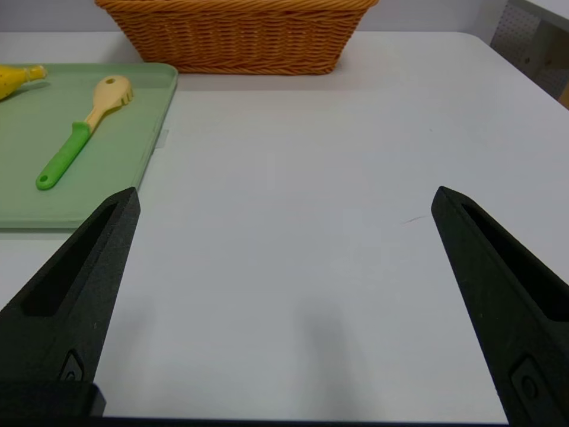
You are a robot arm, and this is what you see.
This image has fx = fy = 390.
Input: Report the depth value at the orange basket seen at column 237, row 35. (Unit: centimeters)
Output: 40.6 centimeters
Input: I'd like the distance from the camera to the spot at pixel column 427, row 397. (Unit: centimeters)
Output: 18.6 centimeters
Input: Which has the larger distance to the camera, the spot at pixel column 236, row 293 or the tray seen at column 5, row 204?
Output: the tray seen at column 5, row 204
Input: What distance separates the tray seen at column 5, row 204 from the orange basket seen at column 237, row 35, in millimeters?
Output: 277 millimeters
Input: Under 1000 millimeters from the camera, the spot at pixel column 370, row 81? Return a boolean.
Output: true
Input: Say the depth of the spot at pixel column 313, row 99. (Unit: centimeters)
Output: 40.8 centimeters
